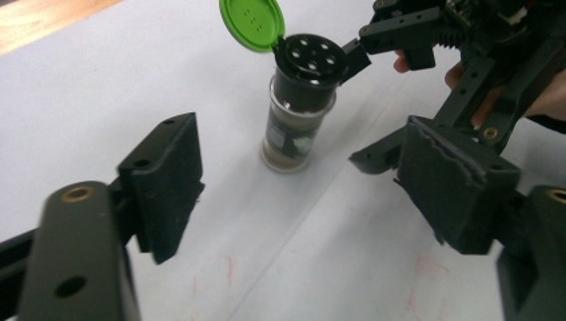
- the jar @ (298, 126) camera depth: 183 mm.
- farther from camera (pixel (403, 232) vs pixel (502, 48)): Pixel (403, 232).
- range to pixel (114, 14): 302 mm.
